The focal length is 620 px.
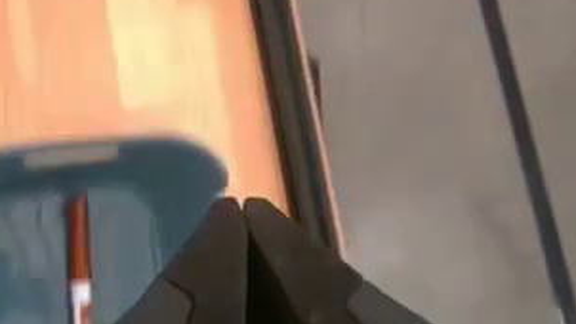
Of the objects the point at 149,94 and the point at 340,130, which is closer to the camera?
the point at 149,94

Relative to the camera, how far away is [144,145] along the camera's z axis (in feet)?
0.981

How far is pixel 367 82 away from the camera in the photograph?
152.7cm

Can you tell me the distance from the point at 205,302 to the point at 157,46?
1.100 feet

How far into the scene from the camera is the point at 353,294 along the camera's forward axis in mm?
73

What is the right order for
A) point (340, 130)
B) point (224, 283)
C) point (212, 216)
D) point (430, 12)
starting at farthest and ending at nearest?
point (430, 12) → point (340, 130) → point (212, 216) → point (224, 283)

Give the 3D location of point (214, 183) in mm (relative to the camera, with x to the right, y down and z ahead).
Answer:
(-38, 11, 311)

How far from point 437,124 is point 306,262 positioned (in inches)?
62.30

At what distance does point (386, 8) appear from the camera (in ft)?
5.268

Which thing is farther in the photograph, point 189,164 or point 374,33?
point 374,33

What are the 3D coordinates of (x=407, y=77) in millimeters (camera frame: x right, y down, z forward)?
(287, -213, 1596)

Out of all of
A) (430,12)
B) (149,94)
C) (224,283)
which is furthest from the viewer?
(430,12)

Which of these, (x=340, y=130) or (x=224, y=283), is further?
(x=340, y=130)

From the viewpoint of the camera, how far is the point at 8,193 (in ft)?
0.967

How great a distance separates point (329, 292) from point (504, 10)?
1.910 meters

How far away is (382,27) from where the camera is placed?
5.201ft

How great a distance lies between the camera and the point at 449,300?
152.6cm

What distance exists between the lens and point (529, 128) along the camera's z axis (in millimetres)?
1788

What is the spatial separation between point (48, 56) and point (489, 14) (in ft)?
5.403

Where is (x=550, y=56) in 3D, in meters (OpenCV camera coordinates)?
(0.733, -0.305, 1.896)

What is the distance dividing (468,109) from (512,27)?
331 millimetres

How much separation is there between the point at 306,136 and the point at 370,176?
3.572 ft

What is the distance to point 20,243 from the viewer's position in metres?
0.305
